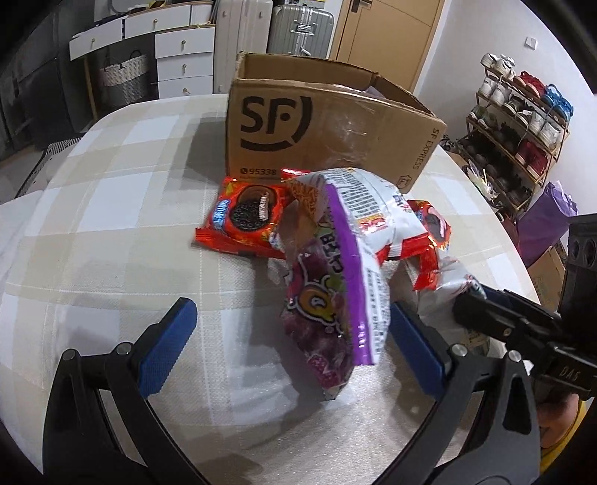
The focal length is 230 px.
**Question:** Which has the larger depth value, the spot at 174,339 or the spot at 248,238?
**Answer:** The spot at 248,238 is farther.

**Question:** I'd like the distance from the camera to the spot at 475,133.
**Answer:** It's roughly 129.5 cm from the lens.

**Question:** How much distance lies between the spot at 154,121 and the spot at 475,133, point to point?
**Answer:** Looks like 210.1 cm.

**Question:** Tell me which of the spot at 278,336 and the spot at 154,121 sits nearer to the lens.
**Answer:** the spot at 278,336

